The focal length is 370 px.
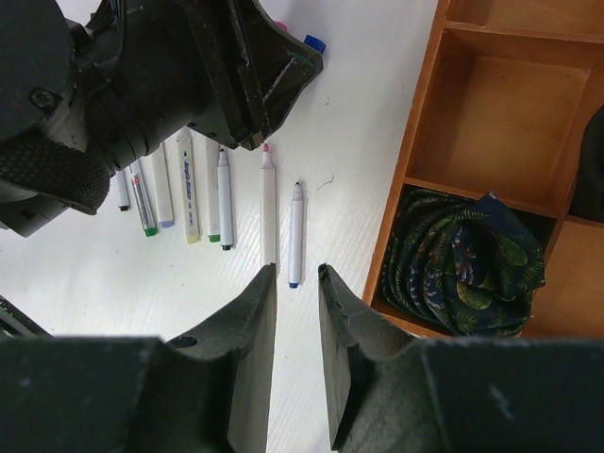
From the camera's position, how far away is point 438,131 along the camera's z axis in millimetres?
244

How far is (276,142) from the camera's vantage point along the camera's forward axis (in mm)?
290

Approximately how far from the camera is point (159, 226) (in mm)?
346

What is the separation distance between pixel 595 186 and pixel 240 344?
165 millimetres

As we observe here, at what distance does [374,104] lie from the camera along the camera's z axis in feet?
0.850

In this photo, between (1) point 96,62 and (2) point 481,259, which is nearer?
(1) point 96,62

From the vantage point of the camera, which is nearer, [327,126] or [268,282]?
[268,282]

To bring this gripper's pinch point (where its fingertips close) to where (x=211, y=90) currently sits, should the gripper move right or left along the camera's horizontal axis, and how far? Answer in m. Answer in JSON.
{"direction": "left", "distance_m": 0.043}

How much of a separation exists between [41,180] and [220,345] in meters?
0.097

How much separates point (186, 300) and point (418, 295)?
225 millimetres

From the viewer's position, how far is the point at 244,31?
17.5cm

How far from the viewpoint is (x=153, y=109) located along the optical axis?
0.166 meters

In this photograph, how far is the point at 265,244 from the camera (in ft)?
0.988

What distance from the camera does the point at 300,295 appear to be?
30.3cm

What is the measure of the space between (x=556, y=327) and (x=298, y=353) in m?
0.188

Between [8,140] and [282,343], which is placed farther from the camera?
[282,343]

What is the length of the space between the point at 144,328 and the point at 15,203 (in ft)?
0.870

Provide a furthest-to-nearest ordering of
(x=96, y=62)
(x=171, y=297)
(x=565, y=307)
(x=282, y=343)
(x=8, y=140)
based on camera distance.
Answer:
(x=171, y=297) → (x=282, y=343) → (x=565, y=307) → (x=96, y=62) → (x=8, y=140)

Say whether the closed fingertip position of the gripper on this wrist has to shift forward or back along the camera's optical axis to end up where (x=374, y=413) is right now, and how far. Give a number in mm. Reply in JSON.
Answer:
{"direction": "back", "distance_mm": 95}

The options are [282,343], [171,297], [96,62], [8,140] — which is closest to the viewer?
[8,140]

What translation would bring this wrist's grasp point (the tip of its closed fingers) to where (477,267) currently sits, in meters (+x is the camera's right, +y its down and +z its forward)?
(0.088, 0.003, 0.032)

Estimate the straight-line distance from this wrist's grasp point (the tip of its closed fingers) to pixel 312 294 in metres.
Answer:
0.155

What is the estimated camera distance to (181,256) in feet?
1.123

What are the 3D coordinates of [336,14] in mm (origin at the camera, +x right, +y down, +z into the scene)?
(24, -151, 259)

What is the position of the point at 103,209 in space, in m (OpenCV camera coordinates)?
(-0.200, -0.018, 0.369)

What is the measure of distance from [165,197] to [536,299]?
30.1 cm

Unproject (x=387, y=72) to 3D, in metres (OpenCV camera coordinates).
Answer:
(0.059, -0.107, 0.252)
